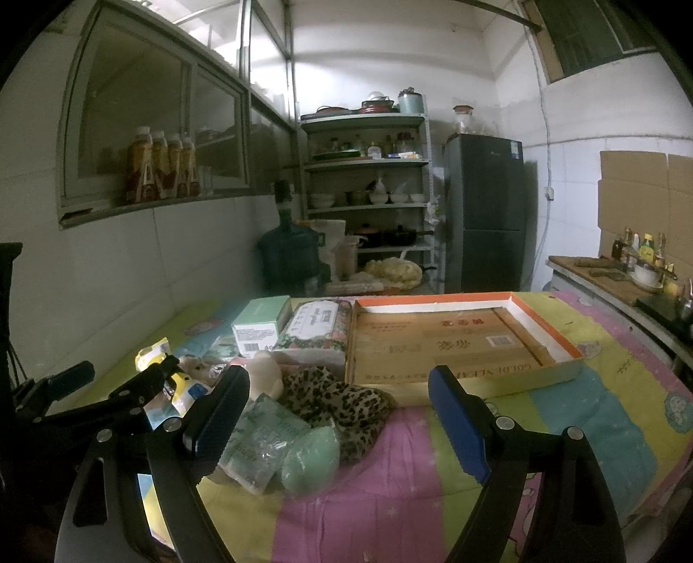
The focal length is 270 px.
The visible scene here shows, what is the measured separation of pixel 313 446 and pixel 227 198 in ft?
2.883

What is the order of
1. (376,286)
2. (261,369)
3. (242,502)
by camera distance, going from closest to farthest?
(242,502) → (261,369) → (376,286)

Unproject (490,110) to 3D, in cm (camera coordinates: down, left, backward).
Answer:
(-178.1, -143.4, -180.4)

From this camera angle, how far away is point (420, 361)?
1.050ft

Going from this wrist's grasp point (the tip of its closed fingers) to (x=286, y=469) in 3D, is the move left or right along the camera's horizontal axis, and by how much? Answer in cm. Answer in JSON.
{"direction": "left", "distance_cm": 4.0}

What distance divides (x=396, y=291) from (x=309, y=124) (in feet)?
5.067

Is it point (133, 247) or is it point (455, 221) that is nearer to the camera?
point (133, 247)

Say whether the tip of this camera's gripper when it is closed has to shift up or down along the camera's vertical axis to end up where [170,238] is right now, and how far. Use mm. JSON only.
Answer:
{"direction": "up", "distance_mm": 173}

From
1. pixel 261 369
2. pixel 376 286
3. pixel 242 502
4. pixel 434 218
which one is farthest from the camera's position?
pixel 434 218

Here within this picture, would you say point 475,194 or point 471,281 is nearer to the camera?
point 475,194

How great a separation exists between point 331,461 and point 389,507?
0.060 metres

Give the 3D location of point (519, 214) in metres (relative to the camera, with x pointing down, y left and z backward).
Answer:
(-0.630, -1.391, -1.679)

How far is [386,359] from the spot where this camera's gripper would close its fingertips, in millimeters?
215

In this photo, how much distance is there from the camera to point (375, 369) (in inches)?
12.41

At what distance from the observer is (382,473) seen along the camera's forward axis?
0.183 m

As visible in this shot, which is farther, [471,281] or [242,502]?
[471,281]

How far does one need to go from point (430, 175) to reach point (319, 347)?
1.926 meters

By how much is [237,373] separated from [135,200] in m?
0.553

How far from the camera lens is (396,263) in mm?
1362

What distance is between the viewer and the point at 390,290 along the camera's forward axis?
112.2 cm

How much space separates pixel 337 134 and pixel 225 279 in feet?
6.051

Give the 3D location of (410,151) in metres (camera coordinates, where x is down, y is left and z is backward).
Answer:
(-1.197, -0.577, -1.939)

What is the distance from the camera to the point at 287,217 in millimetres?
1078

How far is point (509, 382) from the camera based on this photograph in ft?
0.758

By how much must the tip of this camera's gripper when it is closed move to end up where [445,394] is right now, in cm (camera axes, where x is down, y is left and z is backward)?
(0.2, -3.9, 3.6)

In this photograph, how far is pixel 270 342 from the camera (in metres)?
0.333

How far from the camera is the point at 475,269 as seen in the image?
1.866 m
